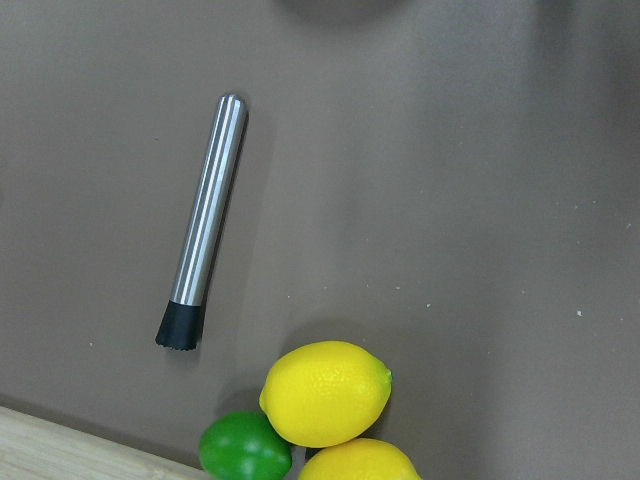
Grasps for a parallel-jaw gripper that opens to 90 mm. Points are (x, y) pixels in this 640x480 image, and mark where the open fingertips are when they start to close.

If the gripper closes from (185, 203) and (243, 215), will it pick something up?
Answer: Yes

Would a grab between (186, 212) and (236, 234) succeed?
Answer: Yes

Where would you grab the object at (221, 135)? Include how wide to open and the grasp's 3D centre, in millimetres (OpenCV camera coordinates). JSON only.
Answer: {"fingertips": [[187, 216], [235, 226]], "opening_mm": 45, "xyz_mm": [-90, -14, 379]}

